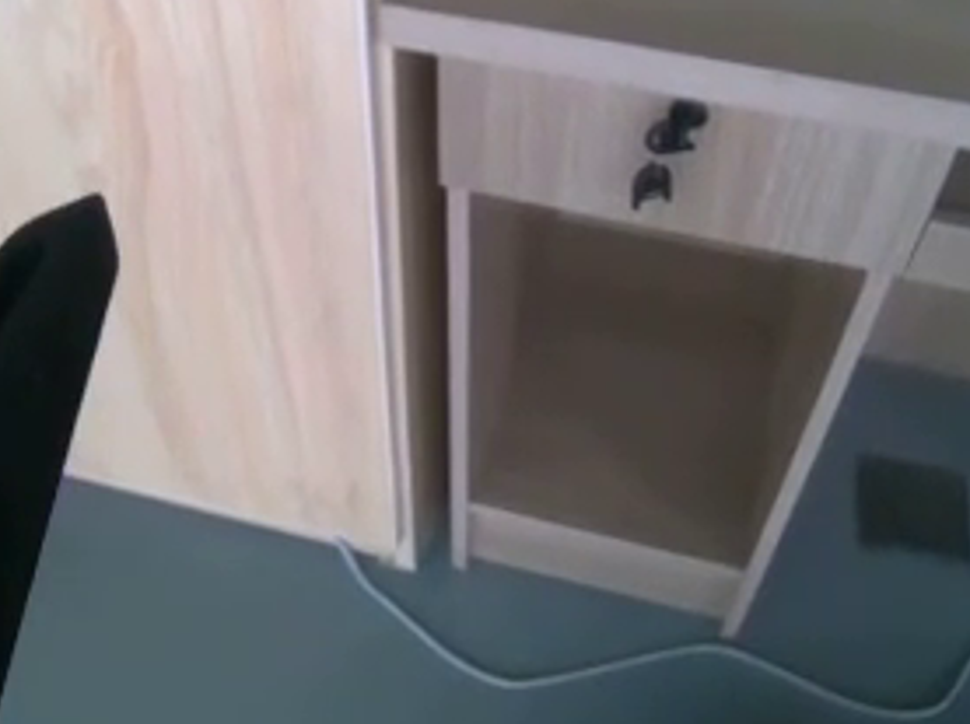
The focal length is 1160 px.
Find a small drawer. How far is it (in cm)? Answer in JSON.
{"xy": [789, 187], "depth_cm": 67.9}
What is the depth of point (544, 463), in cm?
109.4
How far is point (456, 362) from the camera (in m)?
0.907
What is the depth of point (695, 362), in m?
1.158
